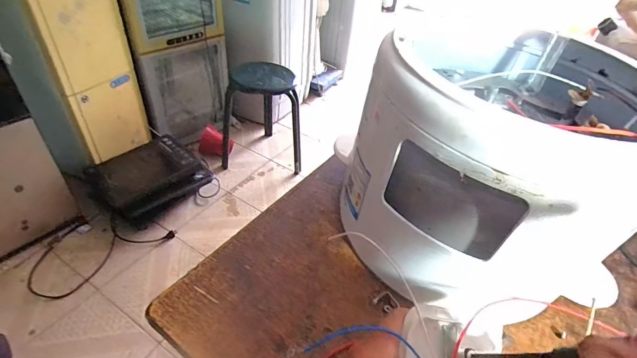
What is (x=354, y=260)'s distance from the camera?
0.37 meters

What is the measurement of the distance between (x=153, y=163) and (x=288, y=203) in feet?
3.11

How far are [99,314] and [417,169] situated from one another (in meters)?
1.07

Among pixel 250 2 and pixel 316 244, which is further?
pixel 250 2

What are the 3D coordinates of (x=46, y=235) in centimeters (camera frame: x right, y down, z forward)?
(-85.5, 17.9, 111.2)

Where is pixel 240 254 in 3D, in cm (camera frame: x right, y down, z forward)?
(-7.9, 7.6, 35.5)

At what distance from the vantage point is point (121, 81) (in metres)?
1.17

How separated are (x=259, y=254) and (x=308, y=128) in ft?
5.96

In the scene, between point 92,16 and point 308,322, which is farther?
point 92,16

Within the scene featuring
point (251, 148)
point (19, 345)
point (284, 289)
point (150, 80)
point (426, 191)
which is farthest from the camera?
point (251, 148)

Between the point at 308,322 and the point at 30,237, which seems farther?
the point at 30,237

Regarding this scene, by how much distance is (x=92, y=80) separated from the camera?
1061mm

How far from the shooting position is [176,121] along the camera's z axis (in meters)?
1.52

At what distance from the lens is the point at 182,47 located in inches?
52.73

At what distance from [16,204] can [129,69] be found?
56.9 cm

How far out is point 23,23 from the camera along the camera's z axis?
34.03 inches

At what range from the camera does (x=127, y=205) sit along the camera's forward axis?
3.791ft

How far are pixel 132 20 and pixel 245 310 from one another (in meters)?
1.20

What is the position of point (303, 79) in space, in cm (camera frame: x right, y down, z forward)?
(-8.6, -55.7, 197.0)

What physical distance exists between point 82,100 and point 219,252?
0.97 metres

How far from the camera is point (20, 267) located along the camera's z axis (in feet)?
3.38

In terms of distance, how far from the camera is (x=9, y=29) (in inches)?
31.95

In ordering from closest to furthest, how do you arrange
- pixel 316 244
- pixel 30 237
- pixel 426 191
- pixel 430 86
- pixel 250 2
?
pixel 430 86 → pixel 426 191 → pixel 316 244 → pixel 30 237 → pixel 250 2
